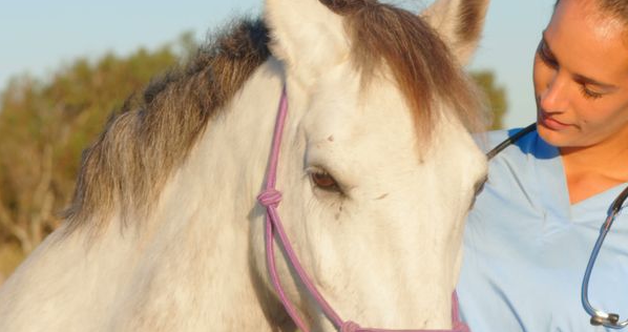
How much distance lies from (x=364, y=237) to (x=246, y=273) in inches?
14.7

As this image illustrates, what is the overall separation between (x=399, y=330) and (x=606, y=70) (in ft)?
2.49

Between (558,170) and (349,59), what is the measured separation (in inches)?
26.5

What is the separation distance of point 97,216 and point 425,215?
95 centimetres

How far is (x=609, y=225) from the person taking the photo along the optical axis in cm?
222

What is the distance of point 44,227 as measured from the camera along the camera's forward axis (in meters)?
32.5

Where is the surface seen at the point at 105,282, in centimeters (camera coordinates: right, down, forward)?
(-49, 27, 237)

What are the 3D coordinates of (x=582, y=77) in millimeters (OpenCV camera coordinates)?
(568, -188, 2183)

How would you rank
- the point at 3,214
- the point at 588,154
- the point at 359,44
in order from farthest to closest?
1. the point at 3,214
2. the point at 588,154
3. the point at 359,44

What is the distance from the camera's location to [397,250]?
182cm

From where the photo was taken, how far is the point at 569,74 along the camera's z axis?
2.20m

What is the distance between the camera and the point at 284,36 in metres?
2.04

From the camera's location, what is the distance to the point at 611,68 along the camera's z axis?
2161 mm

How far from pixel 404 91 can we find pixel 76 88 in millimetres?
31759

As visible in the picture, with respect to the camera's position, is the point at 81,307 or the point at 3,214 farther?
the point at 3,214

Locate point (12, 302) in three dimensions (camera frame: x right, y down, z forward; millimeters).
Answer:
(-772, 347, 2541)

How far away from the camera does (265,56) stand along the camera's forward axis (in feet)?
7.36

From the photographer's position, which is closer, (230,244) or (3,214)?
(230,244)

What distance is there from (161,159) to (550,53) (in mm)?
899

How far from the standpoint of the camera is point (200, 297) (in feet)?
7.01

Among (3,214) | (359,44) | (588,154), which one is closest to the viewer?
(359,44)

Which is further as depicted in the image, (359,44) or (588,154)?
(588,154)

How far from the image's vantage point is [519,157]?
2487 millimetres
